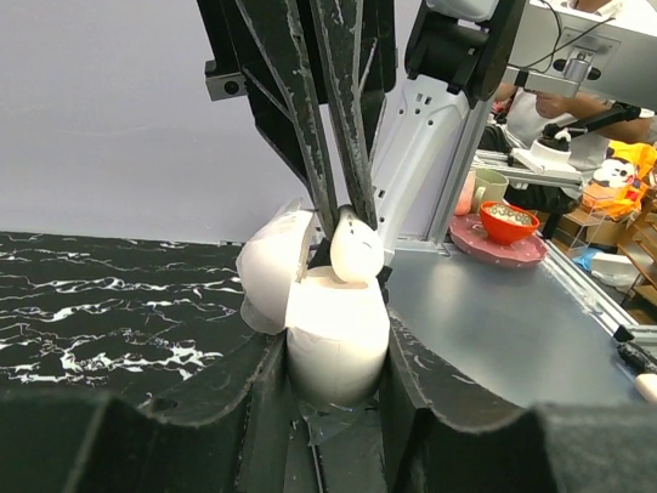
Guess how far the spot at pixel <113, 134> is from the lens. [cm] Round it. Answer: Relative to the camera, the spot at pixel <113, 134> sits at a depth of 71 centimeters.
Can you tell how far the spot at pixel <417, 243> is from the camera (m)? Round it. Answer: Looking through the camera, the spot at pixel <417, 243> is about 0.88 meters away.
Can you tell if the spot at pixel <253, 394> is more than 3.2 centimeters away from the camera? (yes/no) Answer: Yes
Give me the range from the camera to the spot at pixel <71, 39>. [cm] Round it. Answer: The camera is separated from the spot at pixel <71, 39> by 64 centimeters.
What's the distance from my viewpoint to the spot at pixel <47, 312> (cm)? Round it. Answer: Looking through the camera, the spot at pixel <47, 312> is about 56 centimeters away.
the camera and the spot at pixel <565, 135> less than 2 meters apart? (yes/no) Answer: Yes
